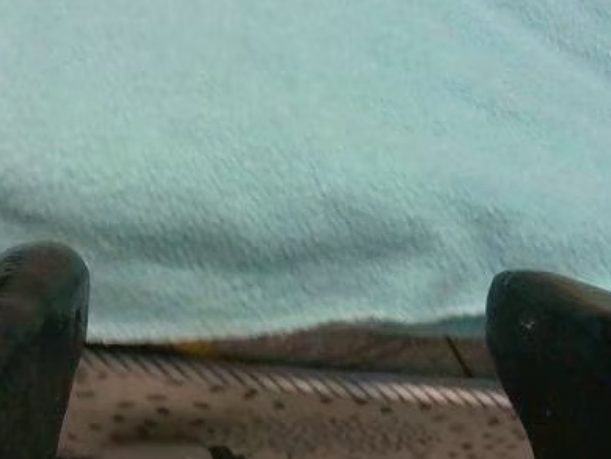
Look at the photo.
Can you tell how much farther the camera is from the point at (x=387, y=137) than from the point at (x=264, y=236)? [mm] No need to be exact. Answer: around 33 mm
Can you tell how much farther the camera is from the point at (x=269, y=76) than from the point at (x=498, y=363)? [mm] No need to be exact. Answer: around 120 mm
Can you tell how much farther the camera is from the point at (x=311, y=426) than from the point at (x=198, y=18)? [mm] No need to be exact. Answer: around 50 mm
How far from the camera would you say the point at (x=299, y=272) is? [mm] No need to be exact. Answer: around 192 mm
